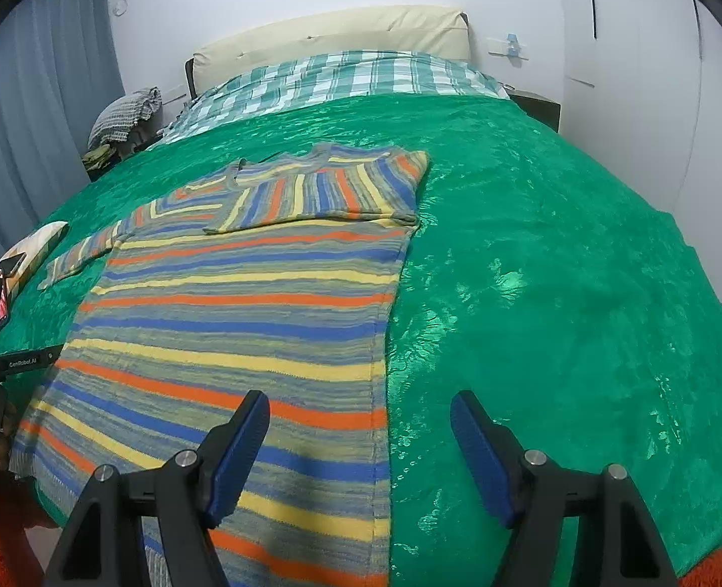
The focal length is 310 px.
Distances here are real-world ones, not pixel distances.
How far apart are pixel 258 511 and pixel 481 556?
0.11m

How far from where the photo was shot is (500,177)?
0.33m

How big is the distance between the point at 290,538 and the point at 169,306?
20.6cm

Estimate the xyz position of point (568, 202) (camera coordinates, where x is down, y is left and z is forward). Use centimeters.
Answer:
(-10.8, -23.6, 28.3)

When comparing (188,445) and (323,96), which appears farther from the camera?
(323,96)

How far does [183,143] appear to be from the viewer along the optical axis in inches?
33.72

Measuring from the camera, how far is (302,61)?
1254 millimetres

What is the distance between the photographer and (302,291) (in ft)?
0.72

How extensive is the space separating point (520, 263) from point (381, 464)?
18.3 centimetres

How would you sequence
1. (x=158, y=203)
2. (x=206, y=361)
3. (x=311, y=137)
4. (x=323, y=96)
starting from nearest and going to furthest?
(x=206, y=361)
(x=158, y=203)
(x=311, y=137)
(x=323, y=96)

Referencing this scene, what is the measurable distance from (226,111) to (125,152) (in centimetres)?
117.7

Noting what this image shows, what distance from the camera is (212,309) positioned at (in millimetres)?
216

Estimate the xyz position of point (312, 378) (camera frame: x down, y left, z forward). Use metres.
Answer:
(0.047, 0.027, 0.165)

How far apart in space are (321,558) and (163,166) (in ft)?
2.95

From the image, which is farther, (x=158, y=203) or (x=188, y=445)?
(x=158, y=203)

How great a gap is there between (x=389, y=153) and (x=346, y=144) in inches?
4.37

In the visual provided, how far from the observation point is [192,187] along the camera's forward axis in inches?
17.45

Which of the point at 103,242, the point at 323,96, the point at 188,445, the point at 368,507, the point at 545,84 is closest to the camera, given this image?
the point at 368,507

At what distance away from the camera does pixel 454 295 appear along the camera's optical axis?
0.21 metres

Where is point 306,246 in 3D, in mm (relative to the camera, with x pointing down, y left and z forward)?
(-41, 47, 263)

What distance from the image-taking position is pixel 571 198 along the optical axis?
0.944 ft

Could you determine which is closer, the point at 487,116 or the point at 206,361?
the point at 206,361

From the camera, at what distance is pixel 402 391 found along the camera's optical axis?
0.524 ft
